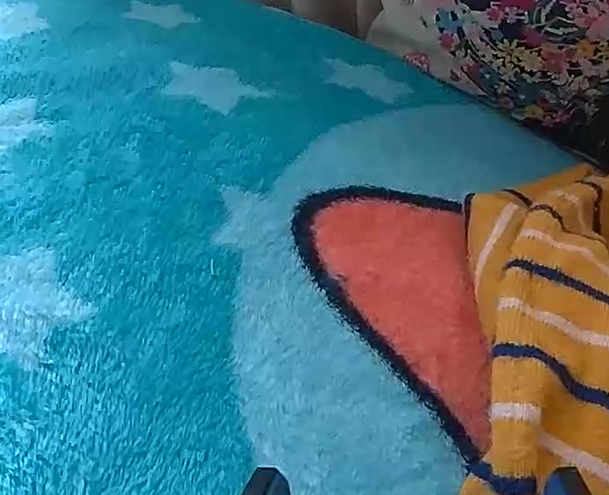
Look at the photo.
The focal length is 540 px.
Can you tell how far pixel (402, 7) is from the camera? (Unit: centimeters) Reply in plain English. In this image, the depth of pixel (402, 7) is roughly 35.6 cm.
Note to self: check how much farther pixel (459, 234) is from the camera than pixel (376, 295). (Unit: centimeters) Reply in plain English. Relative to the camera, pixel (459, 234) is deeper than pixel (376, 295) by 4.3 cm.
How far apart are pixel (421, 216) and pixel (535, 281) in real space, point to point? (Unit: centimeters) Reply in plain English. The distance separating pixel (421, 216) and pixel (535, 281) is roughly 8.5 cm.
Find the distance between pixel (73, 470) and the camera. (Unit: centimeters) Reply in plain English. In this image, the depth of pixel (73, 470) is roughly 13.3 cm.
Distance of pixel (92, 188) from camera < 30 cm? Yes
